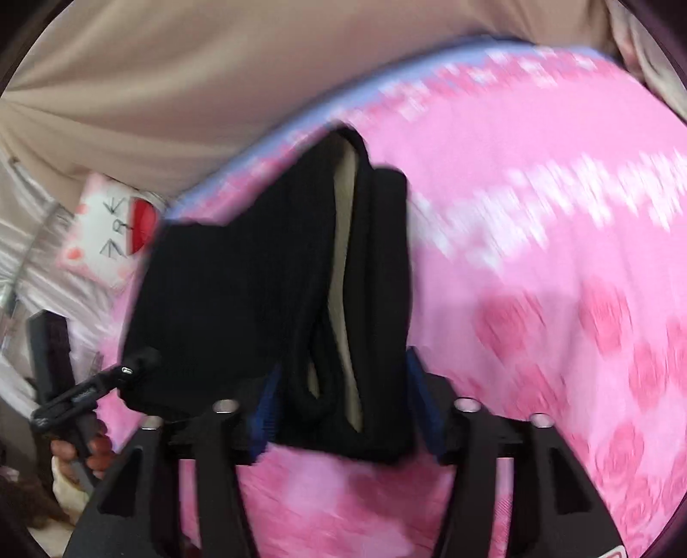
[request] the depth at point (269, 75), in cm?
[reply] 31.3
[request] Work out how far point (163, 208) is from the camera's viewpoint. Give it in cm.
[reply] 68.4
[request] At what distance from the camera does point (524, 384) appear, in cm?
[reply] 9.8
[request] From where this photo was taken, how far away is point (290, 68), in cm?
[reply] 30.7
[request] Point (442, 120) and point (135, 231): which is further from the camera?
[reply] point (135, 231)
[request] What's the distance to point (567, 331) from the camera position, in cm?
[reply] 9.5
